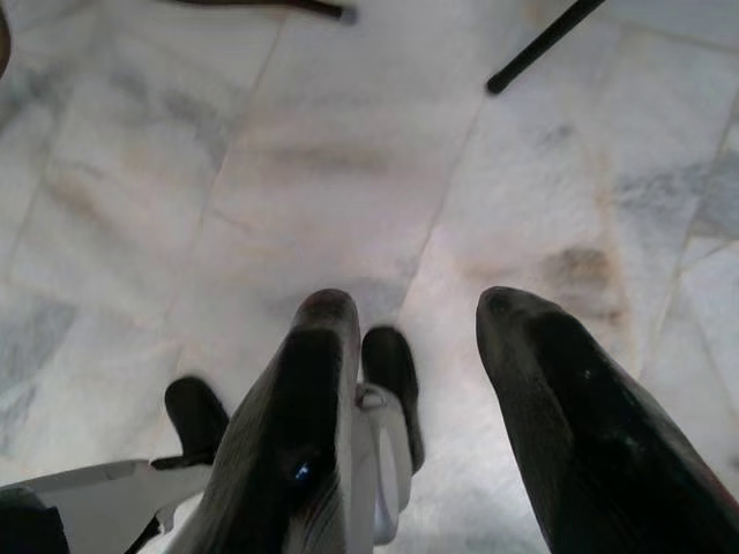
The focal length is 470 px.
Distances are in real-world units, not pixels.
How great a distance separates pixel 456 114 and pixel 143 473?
576mm

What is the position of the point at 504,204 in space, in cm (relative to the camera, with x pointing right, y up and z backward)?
(18.2, 9.6, -64.4)

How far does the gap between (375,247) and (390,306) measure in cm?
8.5

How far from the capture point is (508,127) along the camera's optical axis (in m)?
0.651

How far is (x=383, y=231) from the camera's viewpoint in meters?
0.657

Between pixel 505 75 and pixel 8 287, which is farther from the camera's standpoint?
pixel 8 287

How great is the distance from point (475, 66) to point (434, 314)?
1.178 ft

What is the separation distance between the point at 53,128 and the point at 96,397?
0.432 meters

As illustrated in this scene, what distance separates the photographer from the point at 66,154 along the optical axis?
725 millimetres

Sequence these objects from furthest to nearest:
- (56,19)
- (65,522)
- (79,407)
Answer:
(56,19), (79,407), (65,522)

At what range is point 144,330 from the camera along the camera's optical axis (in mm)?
680

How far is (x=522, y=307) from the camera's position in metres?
0.085

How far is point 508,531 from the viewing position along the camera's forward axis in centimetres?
61.1

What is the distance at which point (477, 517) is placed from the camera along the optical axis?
24.28 inches

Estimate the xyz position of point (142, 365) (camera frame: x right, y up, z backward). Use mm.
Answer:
(-336, -133, -676)

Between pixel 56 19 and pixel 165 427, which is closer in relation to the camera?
pixel 165 427

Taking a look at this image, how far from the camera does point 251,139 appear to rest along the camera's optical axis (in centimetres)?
68.8

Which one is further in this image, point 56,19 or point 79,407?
point 56,19

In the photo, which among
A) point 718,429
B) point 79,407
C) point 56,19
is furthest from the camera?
point 56,19

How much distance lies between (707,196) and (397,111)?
43.5 cm

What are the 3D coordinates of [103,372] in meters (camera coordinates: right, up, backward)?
(-0.398, -0.144, -0.682)

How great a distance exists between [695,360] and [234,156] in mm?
695

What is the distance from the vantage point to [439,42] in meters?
0.669
